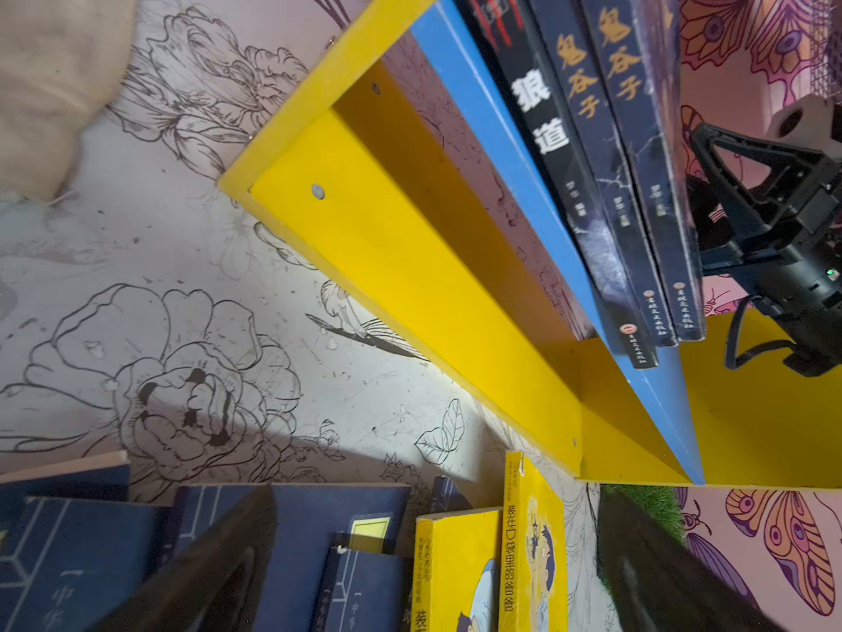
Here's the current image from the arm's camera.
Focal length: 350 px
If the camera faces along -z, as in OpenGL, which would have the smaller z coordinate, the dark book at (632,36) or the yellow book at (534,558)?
The yellow book.
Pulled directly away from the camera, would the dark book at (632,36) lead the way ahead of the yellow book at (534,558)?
No.
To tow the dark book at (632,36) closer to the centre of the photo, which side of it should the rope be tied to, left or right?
Left.
